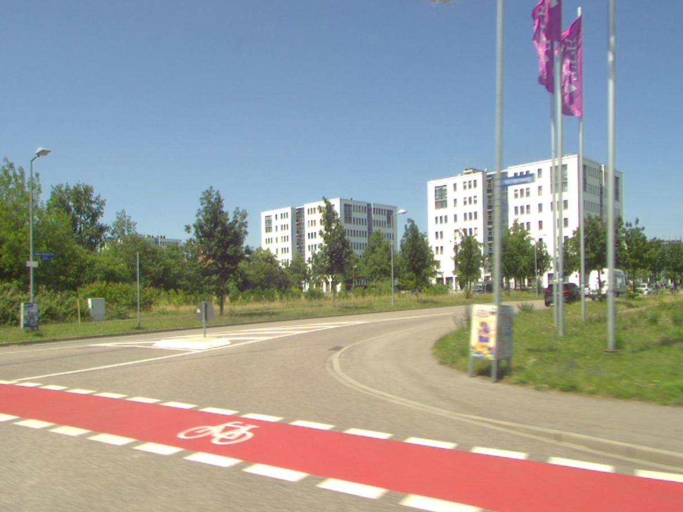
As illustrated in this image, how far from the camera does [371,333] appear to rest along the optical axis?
19738mm

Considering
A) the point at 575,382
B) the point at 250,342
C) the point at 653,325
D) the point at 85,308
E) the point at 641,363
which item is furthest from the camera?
the point at 85,308

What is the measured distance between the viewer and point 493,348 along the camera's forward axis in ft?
31.1

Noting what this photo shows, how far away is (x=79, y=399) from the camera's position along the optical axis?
7641 mm

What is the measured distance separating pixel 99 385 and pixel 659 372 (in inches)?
378

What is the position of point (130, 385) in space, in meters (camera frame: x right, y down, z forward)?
(-3.49, 2.05, 8.84)

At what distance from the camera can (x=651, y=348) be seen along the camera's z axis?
14366 mm

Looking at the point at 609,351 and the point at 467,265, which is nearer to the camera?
the point at 609,351

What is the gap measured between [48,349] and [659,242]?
5394 centimetres

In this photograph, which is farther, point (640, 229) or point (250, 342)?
point (640, 229)

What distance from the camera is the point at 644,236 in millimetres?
45642

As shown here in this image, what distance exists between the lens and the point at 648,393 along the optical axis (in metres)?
7.91

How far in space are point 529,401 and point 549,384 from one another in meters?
0.92

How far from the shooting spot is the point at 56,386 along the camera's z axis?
344 inches

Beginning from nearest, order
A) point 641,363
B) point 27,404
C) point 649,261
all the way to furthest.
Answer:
point 27,404 → point 641,363 → point 649,261

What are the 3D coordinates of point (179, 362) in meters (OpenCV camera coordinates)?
(-3.57, 2.26, 11.89)

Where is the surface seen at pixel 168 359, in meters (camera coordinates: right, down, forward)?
(-4.00, 2.31, 12.46)

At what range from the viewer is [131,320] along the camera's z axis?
1018 inches

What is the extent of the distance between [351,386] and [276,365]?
112 inches

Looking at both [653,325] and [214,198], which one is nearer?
[653,325]

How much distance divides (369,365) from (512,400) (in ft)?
13.0

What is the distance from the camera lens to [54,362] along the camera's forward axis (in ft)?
39.0

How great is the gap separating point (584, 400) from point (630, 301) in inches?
1583
